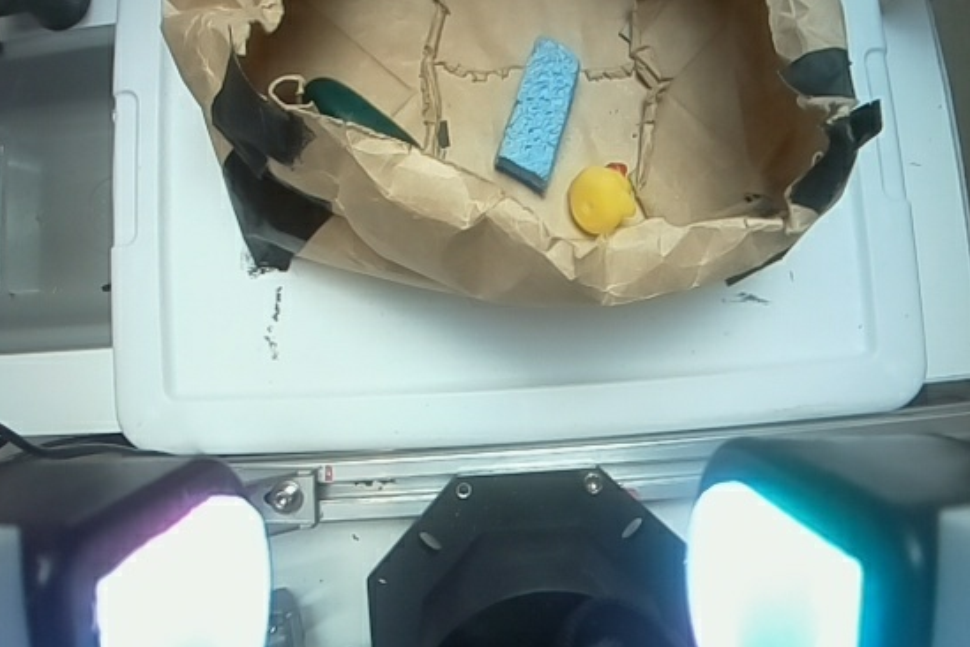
open gripper how much for the blue sponge? Reply in plain English. -> The width across the blue sponge works out to 1.0 inches.
depth of the blue sponge
Reply in plain English. -> Measured from the camera, the blue sponge is 11.2 inches away.
I'd like the real length of the blue sponge, please. Reply in plain English. -> The estimate for the length of the blue sponge is 2.8 inches.
